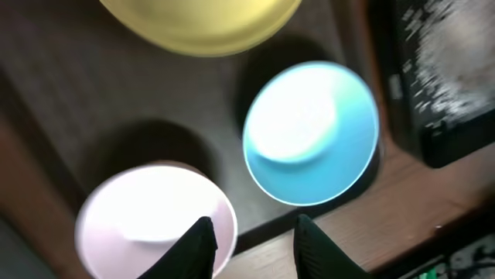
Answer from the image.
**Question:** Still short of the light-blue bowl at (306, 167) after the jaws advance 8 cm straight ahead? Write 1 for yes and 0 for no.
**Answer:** 1

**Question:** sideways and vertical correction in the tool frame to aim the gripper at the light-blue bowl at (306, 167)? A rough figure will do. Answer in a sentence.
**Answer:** Move the gripper 6 cm to the right and 6 cm down.

